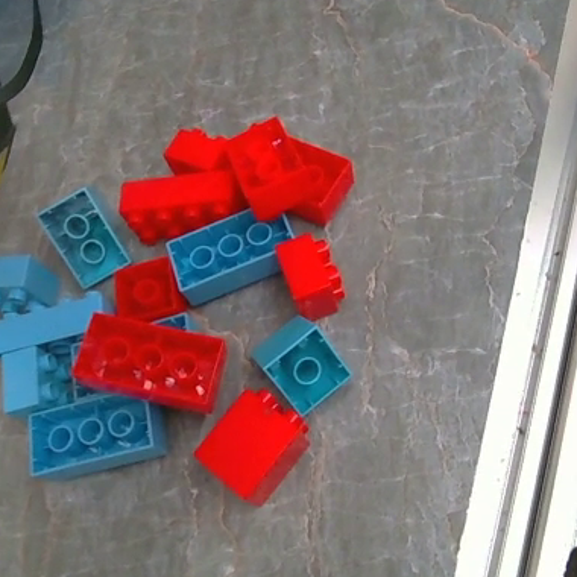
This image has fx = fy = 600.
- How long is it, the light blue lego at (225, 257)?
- approximately 2.5 inches
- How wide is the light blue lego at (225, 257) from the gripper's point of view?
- approximately 1.4 inches
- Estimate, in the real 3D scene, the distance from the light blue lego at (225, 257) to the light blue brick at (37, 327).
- approximately 4.0 inches
